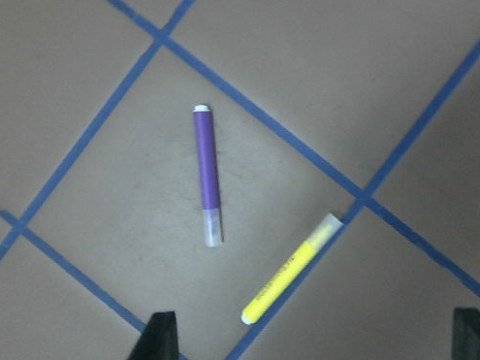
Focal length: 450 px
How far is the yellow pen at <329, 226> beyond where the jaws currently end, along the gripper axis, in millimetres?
258 millimetres
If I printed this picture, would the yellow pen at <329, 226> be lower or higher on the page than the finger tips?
higher
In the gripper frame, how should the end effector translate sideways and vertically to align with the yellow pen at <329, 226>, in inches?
1.3 inches right and 1.4 inches down
